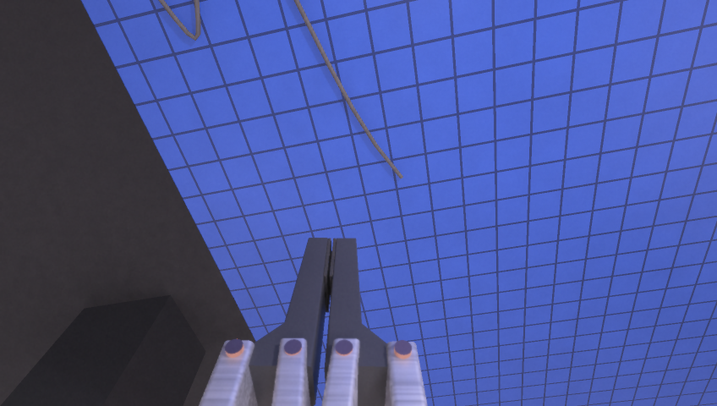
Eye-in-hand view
range to the surface at (x=27, y=181) (cm) = 146.0
the surface at (x=95, y=266) depth estimate (cm) = 167.9
deeper of the surface at (x=207, y=235) and the surface at (x=669, y=398) = surface at (x=669, y=398)
straight-line distance the surface at (x=347, y=151) to the surface at (x=17, y=311) (cm) = 227.7
the surface at (x=347, y=151) distance from lens (cm) = 42.2
distance camera to the surface at (x=714, y=239) (cm) = 48.3
the surface at (x=17, y=311) z distance from camera (cm) = 183.0
